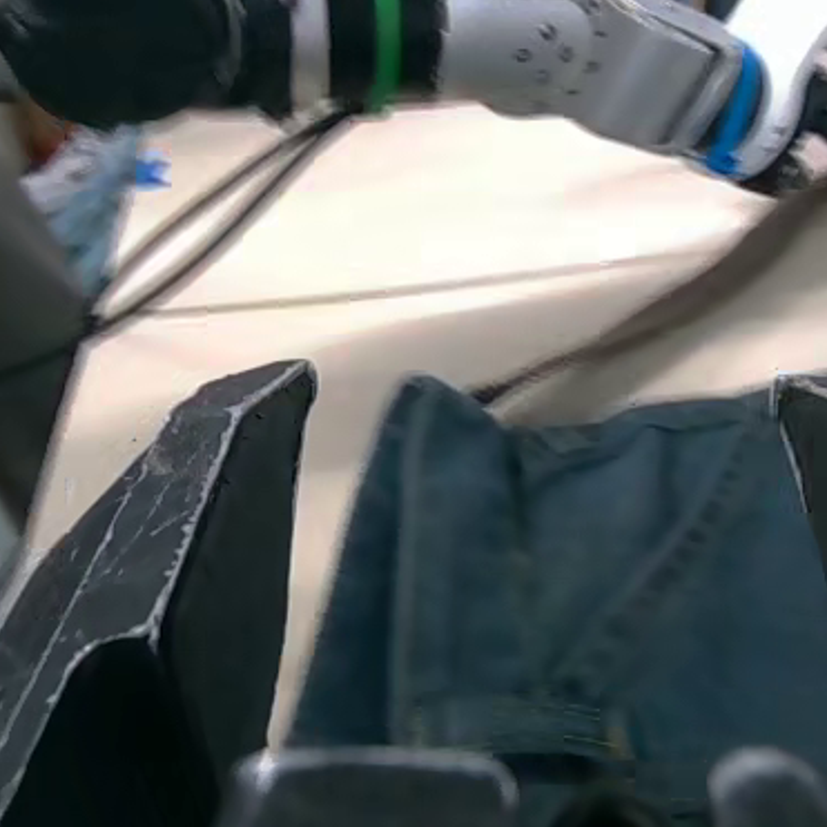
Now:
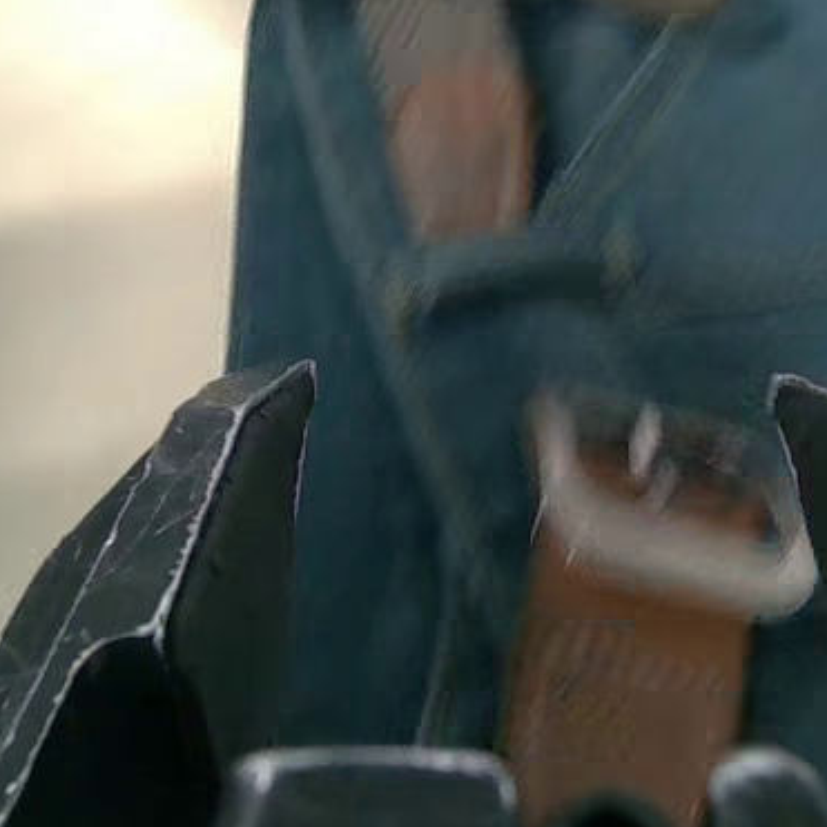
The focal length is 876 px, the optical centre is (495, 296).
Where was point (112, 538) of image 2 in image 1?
on the gripper
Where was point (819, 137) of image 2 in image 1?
[797, 645]
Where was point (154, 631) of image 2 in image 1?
on the gripper
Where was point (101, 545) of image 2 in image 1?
on the gripper
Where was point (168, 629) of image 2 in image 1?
on the gripper
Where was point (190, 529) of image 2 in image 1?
on the gripper
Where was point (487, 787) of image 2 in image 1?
on the gripper
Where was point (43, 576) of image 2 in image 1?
on the gripper
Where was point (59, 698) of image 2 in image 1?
on the gripper
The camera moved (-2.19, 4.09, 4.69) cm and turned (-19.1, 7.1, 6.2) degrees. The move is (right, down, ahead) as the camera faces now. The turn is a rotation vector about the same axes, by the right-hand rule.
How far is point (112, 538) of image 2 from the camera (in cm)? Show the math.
Match in image 1: it moves with the camera, so can't triangulate
Estimated depth ≈ 6.6 cm
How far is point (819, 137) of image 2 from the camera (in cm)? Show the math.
Match in image 1: (797, 645)
Lens distortion: small
Without the rotation = (797, 645) rotated by (19.1, -7.1, -6.2) degrees = (681, 305)
Disparity in y = 305 − 137 = 168 px
Pixels from centre = 305 − 296 = 9 px
Depth = (focal length × move down − pixels from centre × move ahead) ÷ disparity = (876 × 4.09 − 9 × 4.69) ÷ 168 = (3582.84 − 42.21) ÷ 168 = 3540.63 ÷ 168 = 21.1 cm
